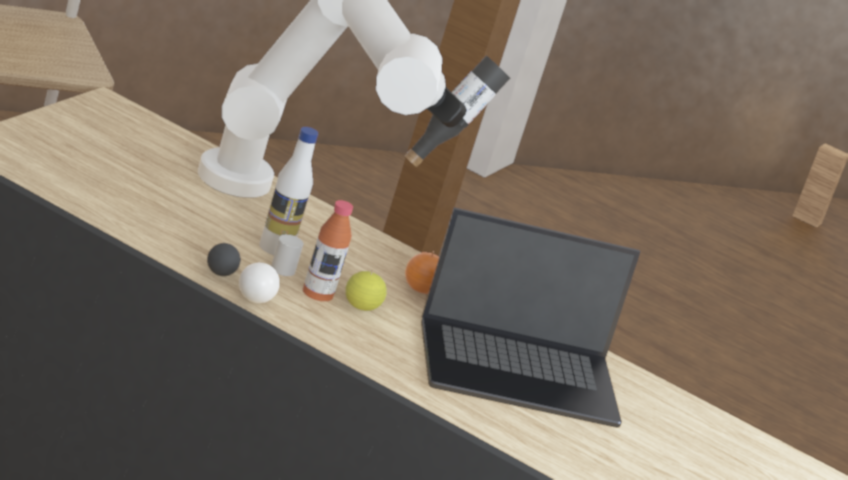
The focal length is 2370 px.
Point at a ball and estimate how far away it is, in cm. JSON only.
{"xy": [259, 282], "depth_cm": 389.1}
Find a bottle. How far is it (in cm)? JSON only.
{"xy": [329, 254], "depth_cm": 396.1}
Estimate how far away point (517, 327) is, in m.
4.052
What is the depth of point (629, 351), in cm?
628.3
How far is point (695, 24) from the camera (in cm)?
714.9
